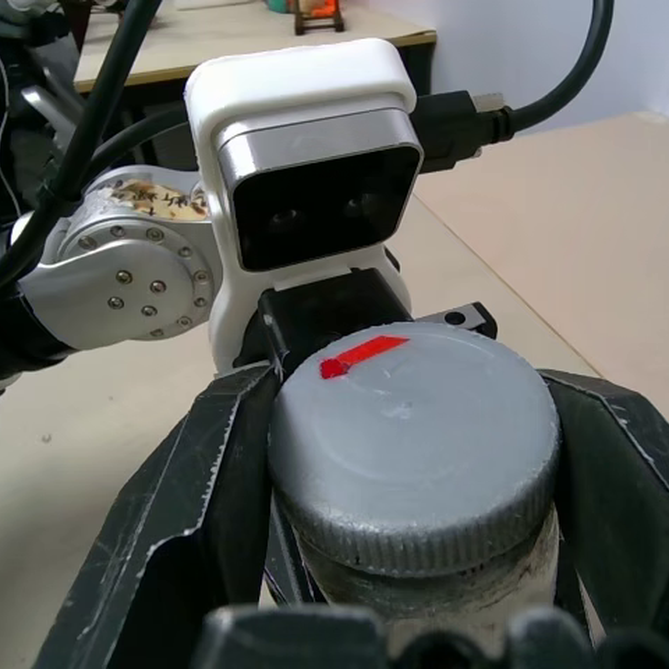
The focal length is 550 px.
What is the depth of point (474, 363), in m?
0.097
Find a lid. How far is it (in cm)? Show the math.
Location: (413, 445)
Opposite edges: (269, 448), (556, 448)
Size in the image = 556 - 269 = 287 px
True size: about 4.4 cm
Distance from the camera = focal length * true size / size in the image = 550 * 4.4 / 287 = 8.4 cm
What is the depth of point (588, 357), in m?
0.374
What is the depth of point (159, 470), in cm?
6.6
